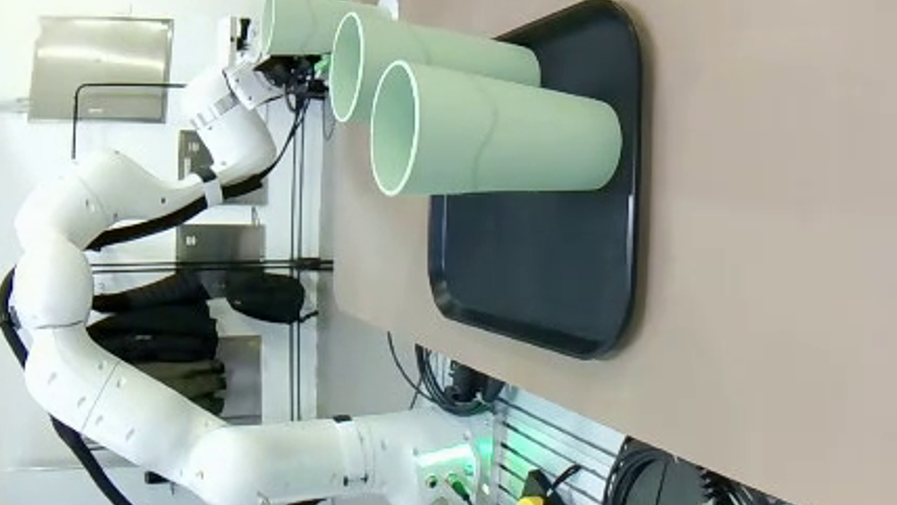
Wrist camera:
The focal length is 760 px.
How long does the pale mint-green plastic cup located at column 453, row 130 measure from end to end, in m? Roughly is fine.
0.17
